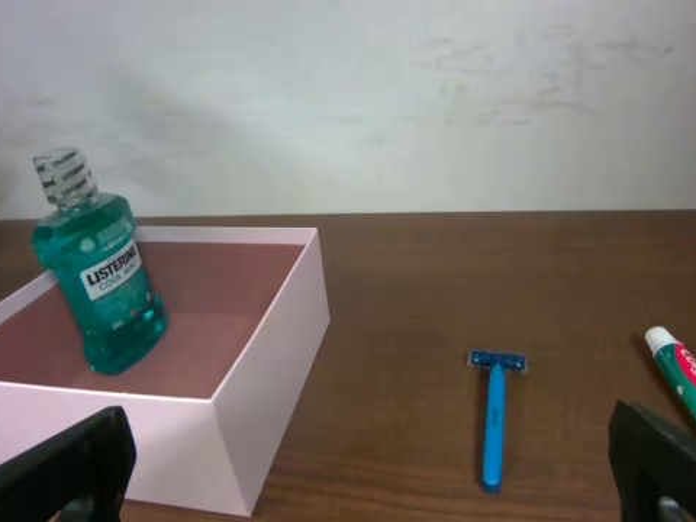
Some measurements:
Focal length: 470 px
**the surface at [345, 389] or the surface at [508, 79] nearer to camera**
surface at [345, 389]

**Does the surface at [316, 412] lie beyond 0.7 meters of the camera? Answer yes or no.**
no

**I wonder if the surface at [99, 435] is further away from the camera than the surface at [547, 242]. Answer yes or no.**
no

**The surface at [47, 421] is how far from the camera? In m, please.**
0.253

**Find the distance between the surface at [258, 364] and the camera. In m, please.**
0.267

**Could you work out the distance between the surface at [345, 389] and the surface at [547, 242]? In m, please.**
0.302

